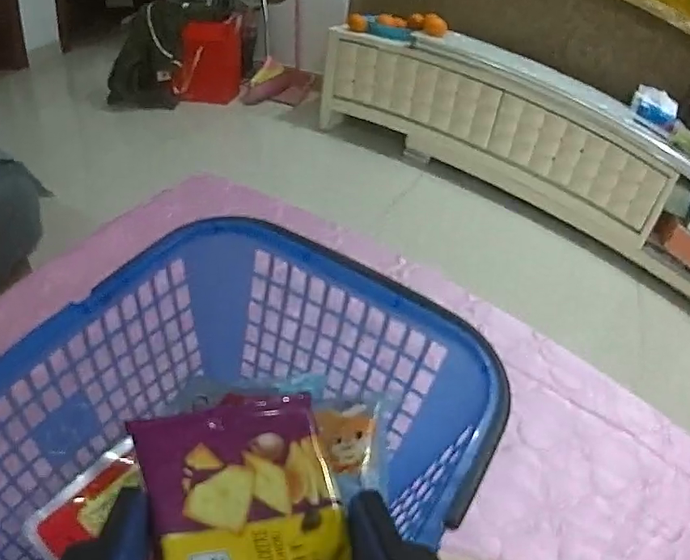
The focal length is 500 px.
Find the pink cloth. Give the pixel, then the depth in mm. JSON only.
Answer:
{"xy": [652, 512], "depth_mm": 297}

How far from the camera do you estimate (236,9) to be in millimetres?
1633

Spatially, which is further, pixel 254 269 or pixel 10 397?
pixel 254 269

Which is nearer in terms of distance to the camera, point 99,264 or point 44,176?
point 99,264

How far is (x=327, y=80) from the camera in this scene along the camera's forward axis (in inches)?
60.72

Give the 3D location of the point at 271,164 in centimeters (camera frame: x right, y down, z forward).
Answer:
(-20.5, -34.5, 142.6)

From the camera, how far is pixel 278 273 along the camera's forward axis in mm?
251

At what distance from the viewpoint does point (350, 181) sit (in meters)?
1.410

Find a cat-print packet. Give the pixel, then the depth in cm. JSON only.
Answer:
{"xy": [349, 444], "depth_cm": 19.9}

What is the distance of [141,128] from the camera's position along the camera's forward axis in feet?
5.058

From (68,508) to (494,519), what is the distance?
0.252 m

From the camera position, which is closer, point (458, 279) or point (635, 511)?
point (635, 511)

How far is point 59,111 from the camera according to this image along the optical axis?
64.67 inches

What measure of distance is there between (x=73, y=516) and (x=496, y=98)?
1.424m

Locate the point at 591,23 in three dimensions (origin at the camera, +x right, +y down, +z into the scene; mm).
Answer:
(833, -862, 1318)

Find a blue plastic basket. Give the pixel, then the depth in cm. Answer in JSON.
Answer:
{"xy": [486, 389], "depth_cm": 19.7}

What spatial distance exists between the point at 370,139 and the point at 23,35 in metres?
1.973

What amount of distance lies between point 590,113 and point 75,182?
1.457 metres

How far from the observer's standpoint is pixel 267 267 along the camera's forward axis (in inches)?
9.91

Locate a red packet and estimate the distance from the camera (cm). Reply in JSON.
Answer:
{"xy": [74, 524], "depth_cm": 19.5}

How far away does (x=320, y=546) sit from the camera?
10.0cm
